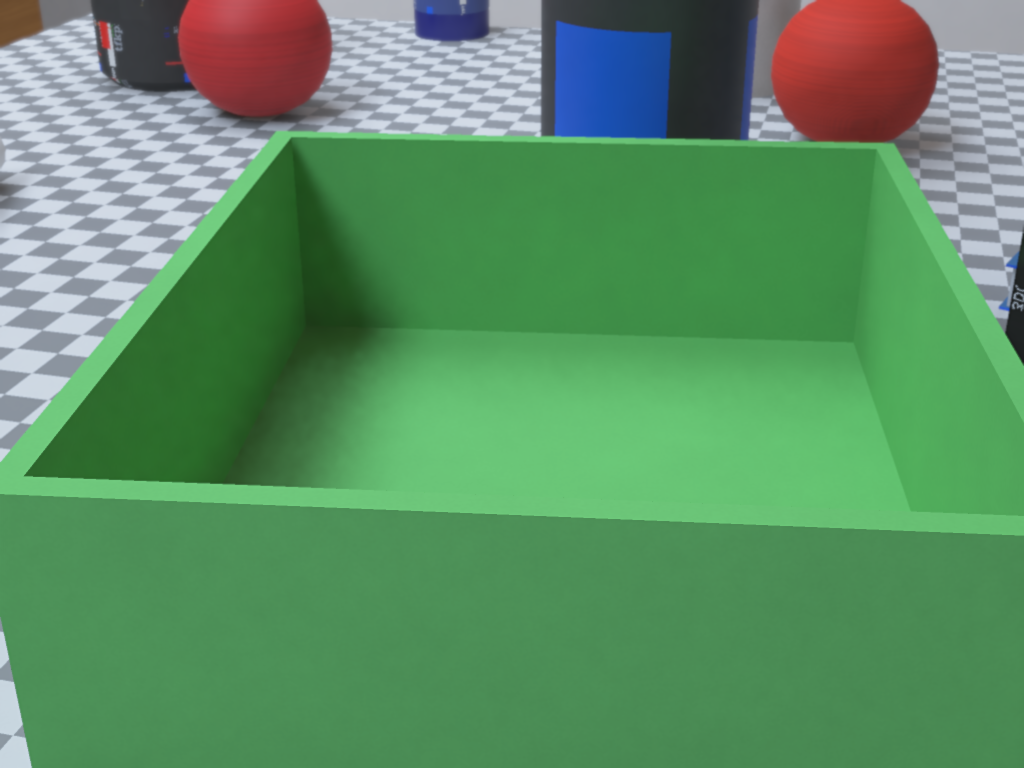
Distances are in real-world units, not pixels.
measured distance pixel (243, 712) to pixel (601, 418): 15.4 centimeters
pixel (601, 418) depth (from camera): 35.9 centimeters
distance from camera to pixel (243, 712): 22.9 centimeters
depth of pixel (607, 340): 40.3 centimeters
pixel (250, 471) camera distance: 33.5 centimeters
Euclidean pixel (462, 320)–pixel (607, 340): 4.4 centimeters
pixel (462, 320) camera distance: 40.8 centimeters
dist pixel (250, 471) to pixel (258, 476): 0.3 centimeters
